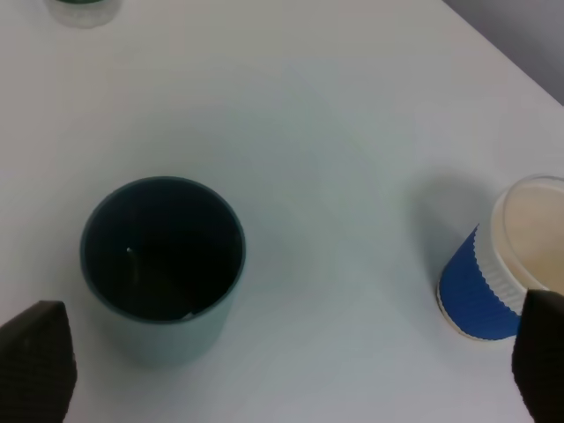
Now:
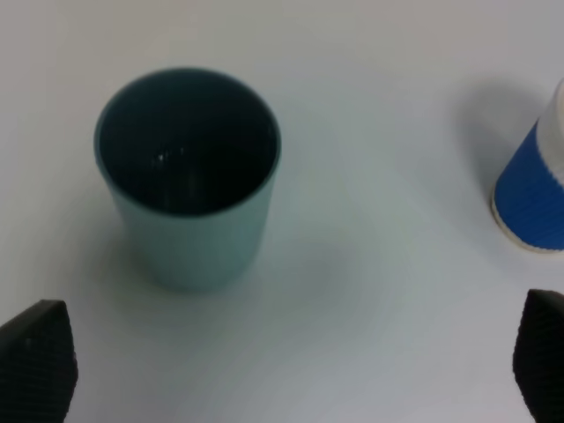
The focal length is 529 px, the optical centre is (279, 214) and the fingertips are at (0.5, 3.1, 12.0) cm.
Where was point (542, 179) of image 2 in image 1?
[477, 283]
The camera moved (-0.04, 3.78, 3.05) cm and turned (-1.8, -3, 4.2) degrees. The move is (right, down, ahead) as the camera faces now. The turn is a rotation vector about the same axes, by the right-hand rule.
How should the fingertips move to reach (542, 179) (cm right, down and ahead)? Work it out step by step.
Same point in image 1: (477, 283)
Lens distortion: small
Corrected for the turn = (477, 283) rotated by (1.8, 3, -4.2) degrees = (513, 252)
Parallax in y = 252 − 179 = 73 px
Pixels from centre = 252 − 214 = 38 px
Depth = (focal length × move down − pixels from centre × move ahead) ÷ parallax = (529 × 3.78 − 38 × 3.05) ÷ 73 = (1999.62 − 115.9) ÷ 73 = 1883.72 ÷ 73 = 25.8 cm
Right of the camera ≈ 12.6 cm
Down from the camera ≈ -1.7 cm
From the fingertips = (right, down, depth) − fingertips = (12.6, -1.7, 25.8) − (0.5, 3.1, 12.0) = (12.1, -4.8, 13.8) cm
Would closing now pinch that exact spot? no
